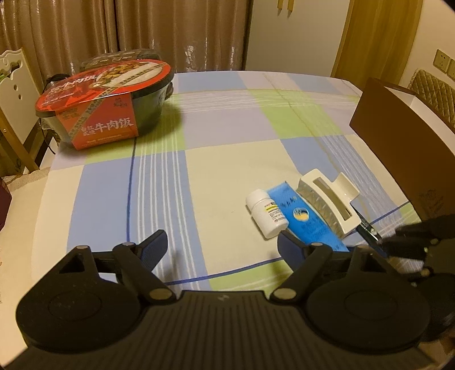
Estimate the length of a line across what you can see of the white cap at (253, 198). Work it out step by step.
Real size ≈ 2.5 cm
Opposite edges: (246, 204), (266, 191)
Apparent size = √((266 − 246)² + (204 − 191)²) = 24 px
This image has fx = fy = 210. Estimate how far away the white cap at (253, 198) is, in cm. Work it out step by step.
Depth = focal length × real size ÷ apparent size = 210 × 2.5 ÷ 24 = 21.9 cm
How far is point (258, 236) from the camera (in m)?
0.209
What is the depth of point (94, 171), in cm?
24.6
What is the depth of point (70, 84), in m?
0.223
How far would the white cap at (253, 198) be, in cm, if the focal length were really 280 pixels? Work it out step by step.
Depth = focal length × real size ÷ apparent size = 280 × 2.5 ÷ 24 = 29.2 cm
